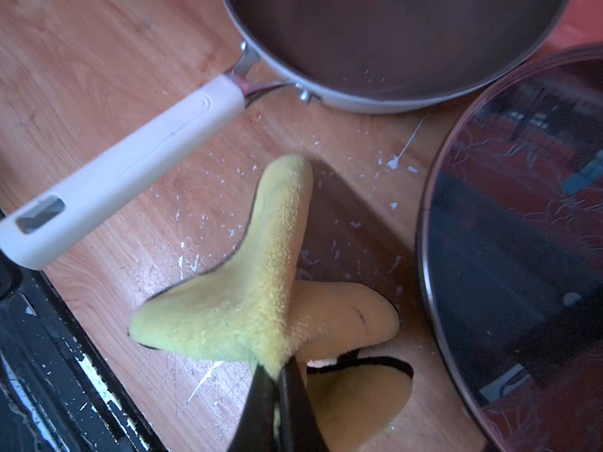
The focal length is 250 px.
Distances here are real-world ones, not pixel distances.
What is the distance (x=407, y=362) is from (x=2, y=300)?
41.9 centimetres

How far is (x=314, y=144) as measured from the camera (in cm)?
28.5

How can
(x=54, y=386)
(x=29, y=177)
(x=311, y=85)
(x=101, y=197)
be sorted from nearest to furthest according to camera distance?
(x=101, y=197) < (x=311, y=85) < (x=54, y=386) < (x=29, y=177)

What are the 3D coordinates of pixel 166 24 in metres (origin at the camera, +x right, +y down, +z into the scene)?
(-0.173, -0.241, 0.303)

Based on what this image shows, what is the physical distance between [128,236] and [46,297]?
105mm

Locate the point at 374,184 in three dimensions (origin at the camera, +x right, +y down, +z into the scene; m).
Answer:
(0.077, -0.043, 0.281)

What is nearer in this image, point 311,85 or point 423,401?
point 311,85

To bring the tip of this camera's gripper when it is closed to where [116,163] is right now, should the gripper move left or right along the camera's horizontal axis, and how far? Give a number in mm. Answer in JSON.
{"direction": "left", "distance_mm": 110}

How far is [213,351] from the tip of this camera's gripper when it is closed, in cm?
2.8

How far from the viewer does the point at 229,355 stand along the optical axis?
9.6 centimetres

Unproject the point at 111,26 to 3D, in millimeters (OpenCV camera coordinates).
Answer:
(-247, -241, 299)

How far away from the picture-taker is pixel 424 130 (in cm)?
29.5

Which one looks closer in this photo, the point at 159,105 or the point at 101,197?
the point at 101,197

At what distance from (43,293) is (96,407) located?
0.409 ft

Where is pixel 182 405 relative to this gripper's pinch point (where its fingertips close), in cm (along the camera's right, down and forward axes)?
(-10.6, 11.1, 13.9)

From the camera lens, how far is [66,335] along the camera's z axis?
0.788 ft

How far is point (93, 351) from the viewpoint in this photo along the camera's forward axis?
0.786ft

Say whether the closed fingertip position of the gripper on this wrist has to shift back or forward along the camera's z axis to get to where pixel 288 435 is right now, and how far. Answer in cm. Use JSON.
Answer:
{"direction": "back", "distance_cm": 3.4}

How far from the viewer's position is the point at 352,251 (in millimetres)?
266

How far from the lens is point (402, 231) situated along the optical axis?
0.896 ft

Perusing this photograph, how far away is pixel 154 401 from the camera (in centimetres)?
23.3

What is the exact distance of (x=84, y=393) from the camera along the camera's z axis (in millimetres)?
232

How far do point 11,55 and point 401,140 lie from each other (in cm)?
49.9

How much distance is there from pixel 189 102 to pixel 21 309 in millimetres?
280

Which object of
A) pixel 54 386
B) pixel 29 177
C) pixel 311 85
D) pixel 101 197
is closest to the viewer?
pixel 101 197

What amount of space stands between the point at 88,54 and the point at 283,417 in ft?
1.41

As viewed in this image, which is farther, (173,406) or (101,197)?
(173,406)
